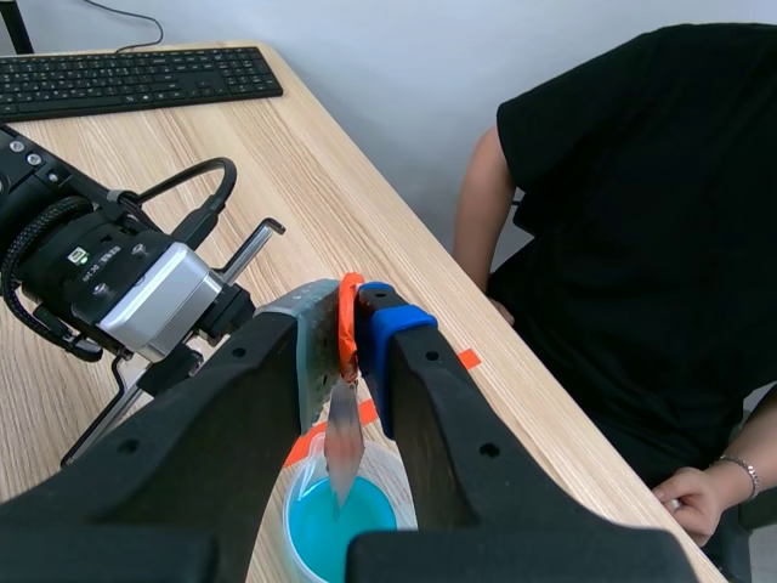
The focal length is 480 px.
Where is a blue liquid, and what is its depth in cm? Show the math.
Position in the image: (322, 531)
Opposite edges: (301, 558), (374, 485)
Size in the image = sqrt((374 - 301)^2 + (558 - 485)^2) = 103 px
Real size ≈ 7.2 cm
Depth = focal length * real size / size in the image = 480 * 7.2 / 103 = 33.6 cm
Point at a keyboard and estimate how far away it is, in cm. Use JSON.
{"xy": [41, 88], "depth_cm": 58.2}
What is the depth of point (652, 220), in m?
0.566
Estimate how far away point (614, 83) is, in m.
0.569
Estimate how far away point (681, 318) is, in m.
0.582
